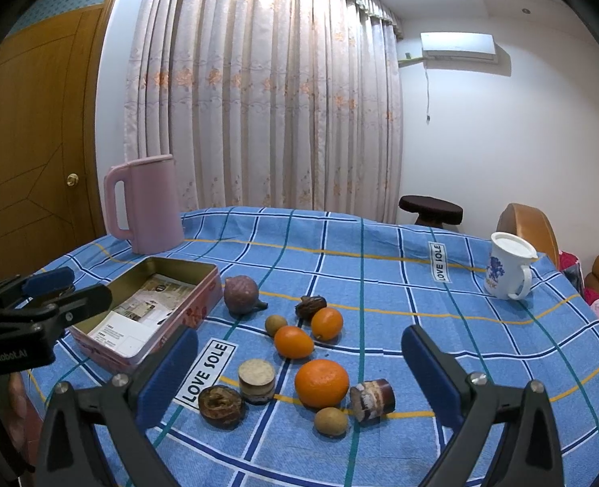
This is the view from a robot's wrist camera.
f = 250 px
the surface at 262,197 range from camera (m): 1.45
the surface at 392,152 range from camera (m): 2.29
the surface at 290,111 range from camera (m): 1.40
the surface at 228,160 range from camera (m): 1.24
